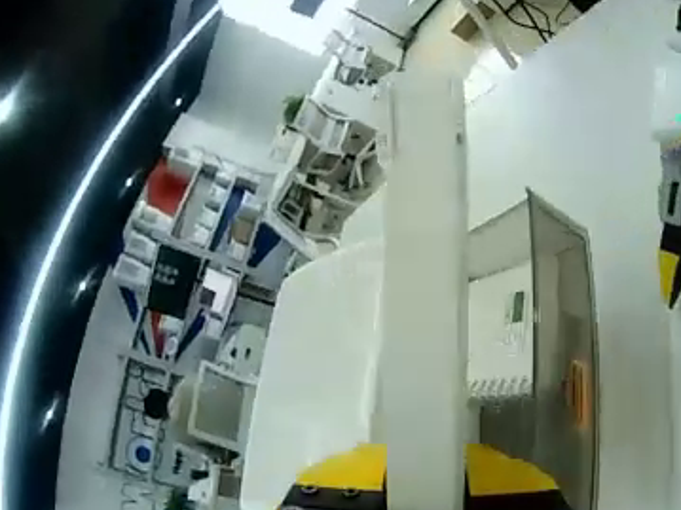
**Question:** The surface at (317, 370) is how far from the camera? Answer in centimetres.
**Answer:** 29.7 centimetres

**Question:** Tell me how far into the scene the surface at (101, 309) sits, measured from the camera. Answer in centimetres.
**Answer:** 455.7 centimetres

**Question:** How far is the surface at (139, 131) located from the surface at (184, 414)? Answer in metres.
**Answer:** 3.684 metres

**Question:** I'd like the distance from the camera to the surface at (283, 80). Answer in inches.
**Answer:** 195.7 inches

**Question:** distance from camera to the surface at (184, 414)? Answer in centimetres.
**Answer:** 203.5 centimetres

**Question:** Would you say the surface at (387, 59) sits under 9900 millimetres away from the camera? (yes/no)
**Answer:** yes

